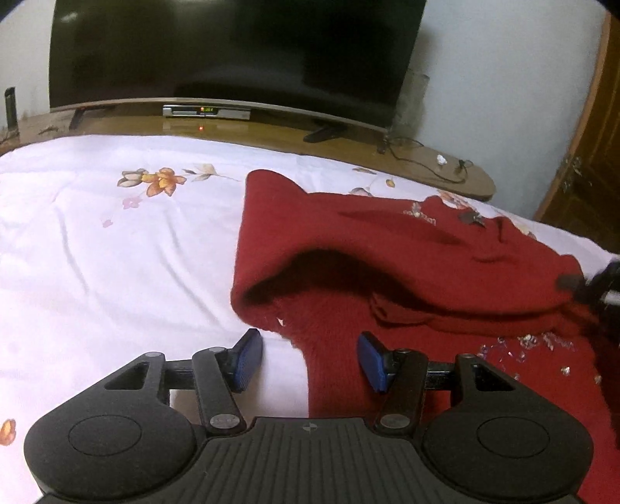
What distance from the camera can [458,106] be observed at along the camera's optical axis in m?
0.887

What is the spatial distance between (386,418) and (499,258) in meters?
0.262

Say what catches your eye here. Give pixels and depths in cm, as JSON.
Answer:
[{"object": "bench", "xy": [271, 132], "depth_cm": 68.3}, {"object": "bedsheet", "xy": [116, 252], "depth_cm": 16.3}]

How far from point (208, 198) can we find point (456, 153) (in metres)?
1.116

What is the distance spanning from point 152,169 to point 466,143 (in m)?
1.157

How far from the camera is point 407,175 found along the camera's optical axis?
662 mm

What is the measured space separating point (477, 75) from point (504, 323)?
1103 millimetres

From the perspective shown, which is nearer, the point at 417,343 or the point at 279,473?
the point at 279,473

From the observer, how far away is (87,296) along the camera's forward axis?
0.133m

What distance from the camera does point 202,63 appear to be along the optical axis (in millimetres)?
586

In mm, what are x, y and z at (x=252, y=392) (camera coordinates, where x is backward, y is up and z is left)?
(-123, -57, 26)

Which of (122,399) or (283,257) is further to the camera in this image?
(283,257)

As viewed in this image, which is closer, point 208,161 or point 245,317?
point 245,317

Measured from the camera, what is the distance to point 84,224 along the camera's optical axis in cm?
17.2

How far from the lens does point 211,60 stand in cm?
58.4

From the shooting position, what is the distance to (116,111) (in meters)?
0.649

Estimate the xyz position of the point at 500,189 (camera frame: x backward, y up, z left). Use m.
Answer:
(-1.103, 0.359, -0.879)

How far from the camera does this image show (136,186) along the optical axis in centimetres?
22.5
